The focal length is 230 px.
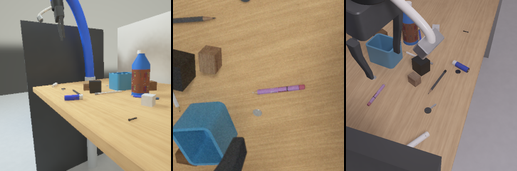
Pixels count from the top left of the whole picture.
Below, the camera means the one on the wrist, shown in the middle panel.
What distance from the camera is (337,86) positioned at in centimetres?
43.3

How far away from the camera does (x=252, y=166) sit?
64.5 cm

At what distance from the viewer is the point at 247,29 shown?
41.3 centimetres

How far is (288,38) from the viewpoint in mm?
402

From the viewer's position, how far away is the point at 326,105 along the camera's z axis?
1.531 feet

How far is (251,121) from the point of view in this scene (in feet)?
1.79

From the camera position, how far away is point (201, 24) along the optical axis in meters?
0.43

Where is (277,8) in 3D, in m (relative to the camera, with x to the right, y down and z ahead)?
(0.033, -0.129, 0.377)

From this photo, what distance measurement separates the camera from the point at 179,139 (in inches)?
20.22

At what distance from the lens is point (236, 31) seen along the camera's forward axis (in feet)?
1.38
